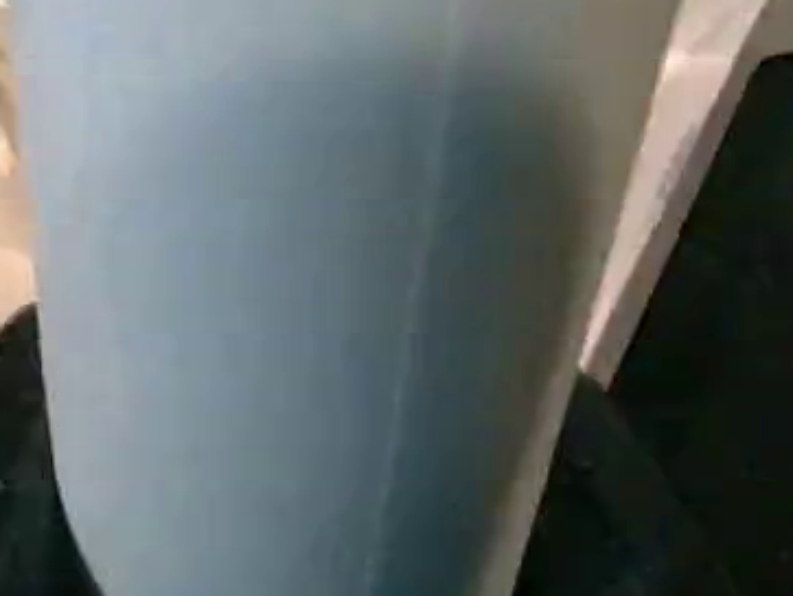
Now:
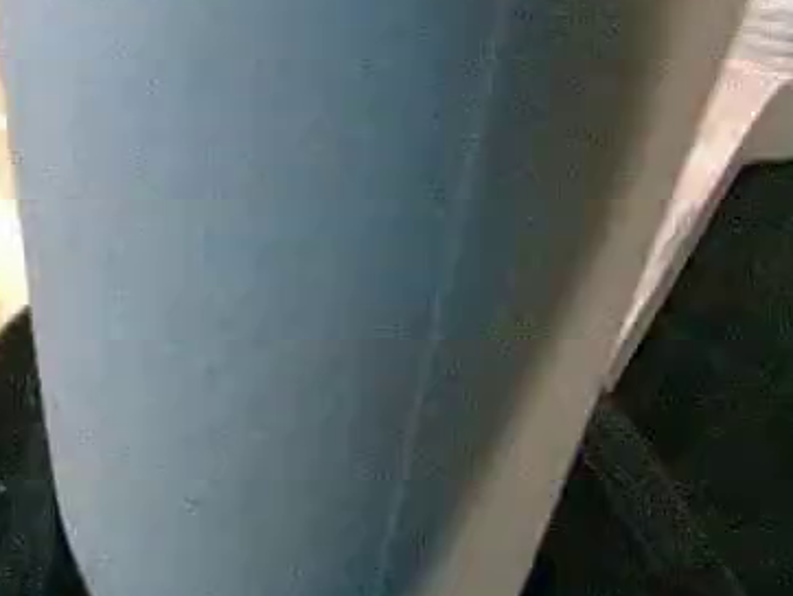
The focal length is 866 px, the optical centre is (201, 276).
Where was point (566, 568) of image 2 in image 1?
on the gripper
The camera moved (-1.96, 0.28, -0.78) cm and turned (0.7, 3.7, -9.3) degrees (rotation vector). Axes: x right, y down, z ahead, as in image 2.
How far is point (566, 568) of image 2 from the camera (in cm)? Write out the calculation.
In image 1: it moves with the camera, so can't triangulate
Depth by eye ≈ 6.8 cm
